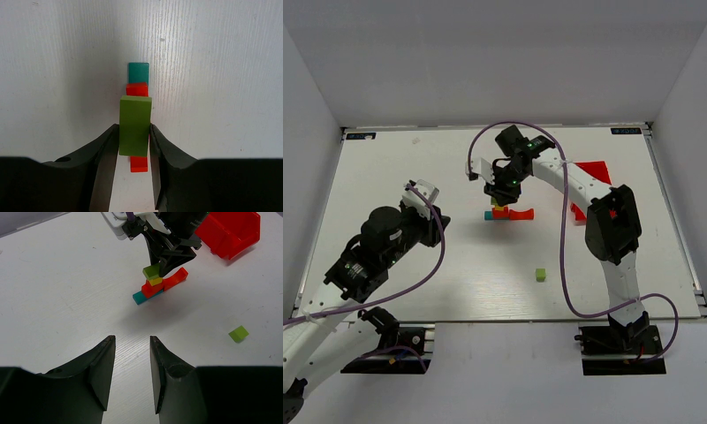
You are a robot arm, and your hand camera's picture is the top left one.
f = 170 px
**Question:** How far does the lime-green block @ (134,125) sit from the gripper fingertips, in millimeters? Answer in JSON.
**Answer:** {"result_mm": 6}

